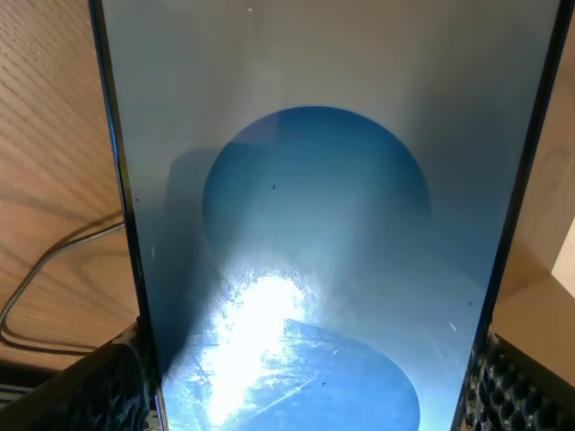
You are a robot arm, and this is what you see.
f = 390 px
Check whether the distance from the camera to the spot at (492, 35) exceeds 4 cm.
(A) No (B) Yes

B

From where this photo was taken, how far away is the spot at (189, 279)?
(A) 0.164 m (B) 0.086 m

B

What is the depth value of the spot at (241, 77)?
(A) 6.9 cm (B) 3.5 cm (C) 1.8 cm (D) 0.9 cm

A

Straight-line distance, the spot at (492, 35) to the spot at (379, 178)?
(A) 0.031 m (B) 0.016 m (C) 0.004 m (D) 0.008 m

A

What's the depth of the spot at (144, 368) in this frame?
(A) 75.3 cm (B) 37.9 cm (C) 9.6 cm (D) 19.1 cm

C

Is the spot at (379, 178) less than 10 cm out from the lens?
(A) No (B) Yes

B

